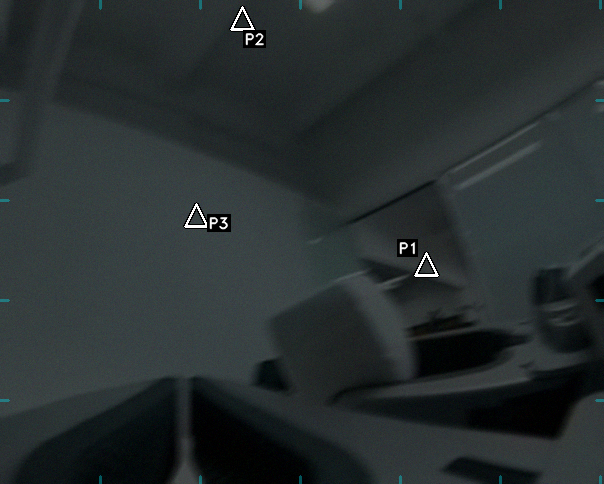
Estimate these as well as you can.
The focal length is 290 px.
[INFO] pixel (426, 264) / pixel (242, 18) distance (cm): 501.9
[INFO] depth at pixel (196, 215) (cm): 160.9
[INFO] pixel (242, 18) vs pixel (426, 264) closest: pixel (242, 18)
